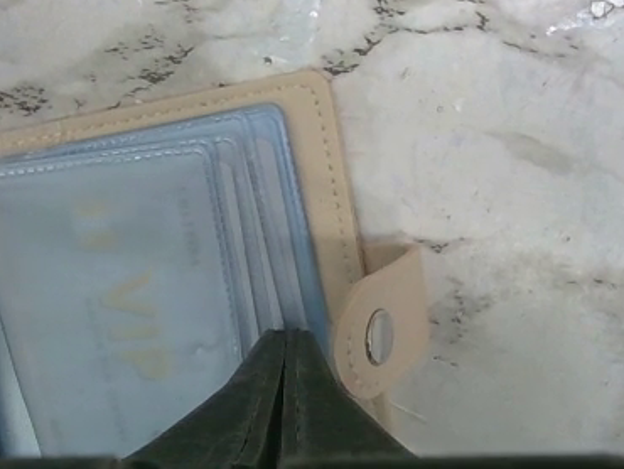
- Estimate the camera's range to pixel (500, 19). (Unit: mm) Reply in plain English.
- Somewhere near 140 mm.
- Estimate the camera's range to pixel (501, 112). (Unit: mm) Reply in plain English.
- Somewhere near 145 mm.
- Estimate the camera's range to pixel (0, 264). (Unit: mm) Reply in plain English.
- Somewhere near 158 mm.
